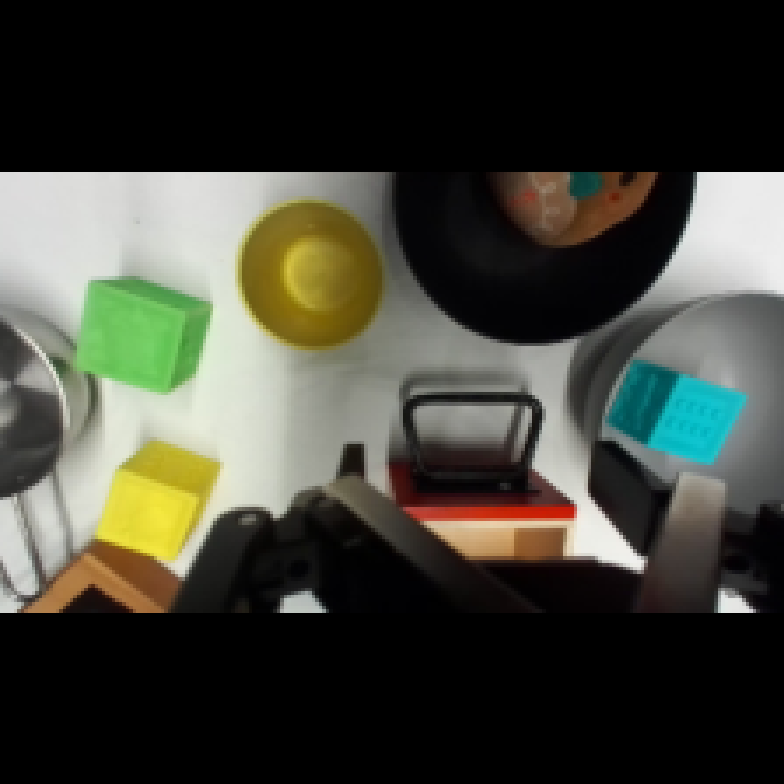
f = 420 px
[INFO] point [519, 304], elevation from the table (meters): 0.022
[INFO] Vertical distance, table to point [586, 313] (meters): 0.053
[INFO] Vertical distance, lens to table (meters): 0.327
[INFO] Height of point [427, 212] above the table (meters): 0.016
